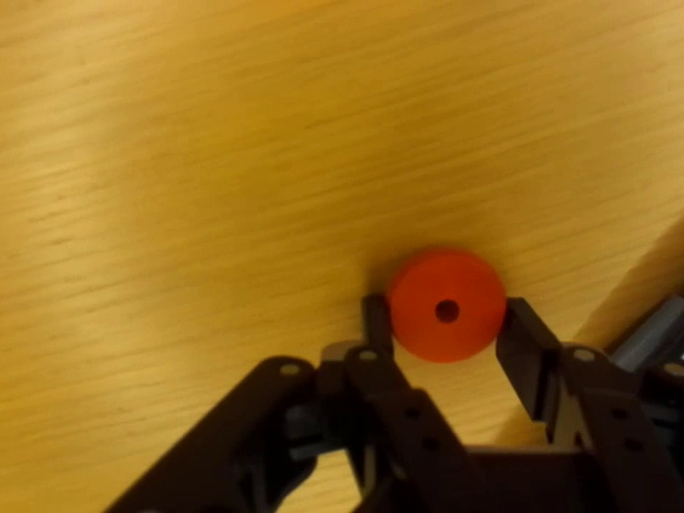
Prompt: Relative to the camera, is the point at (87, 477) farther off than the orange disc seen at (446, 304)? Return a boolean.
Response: true

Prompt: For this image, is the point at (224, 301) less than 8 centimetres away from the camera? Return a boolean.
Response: false

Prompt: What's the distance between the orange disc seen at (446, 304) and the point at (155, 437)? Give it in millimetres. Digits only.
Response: 114

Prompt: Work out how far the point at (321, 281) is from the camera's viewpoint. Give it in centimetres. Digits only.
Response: 17.1

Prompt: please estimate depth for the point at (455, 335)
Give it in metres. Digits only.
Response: 0.160

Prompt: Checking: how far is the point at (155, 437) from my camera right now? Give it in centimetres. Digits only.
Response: 18.8

